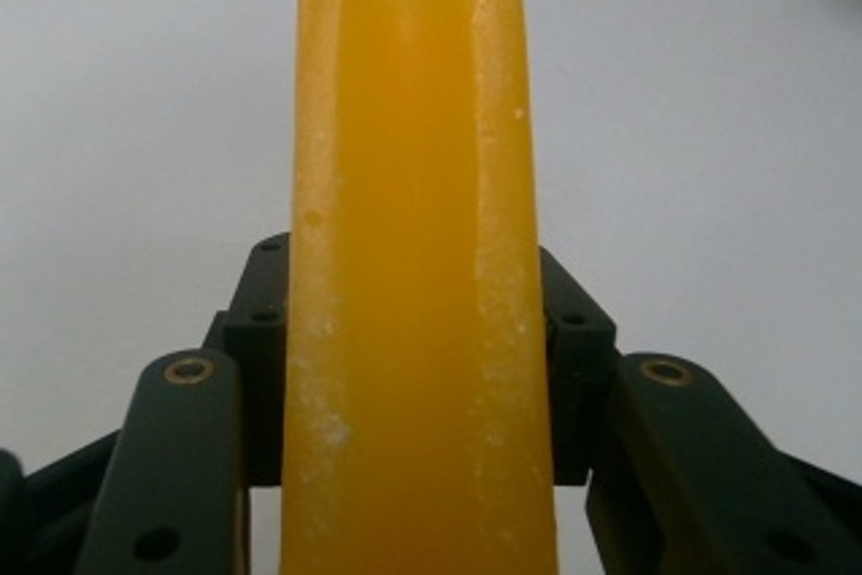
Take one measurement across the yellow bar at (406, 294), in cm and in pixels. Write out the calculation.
True size ≈ 3.3 cm
Edges: (290, 294), (539, 294)
Size in pixels = 539 - 290 = 249 px
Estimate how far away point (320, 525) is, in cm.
6.9
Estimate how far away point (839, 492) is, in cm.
6.6
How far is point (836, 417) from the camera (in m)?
0.192
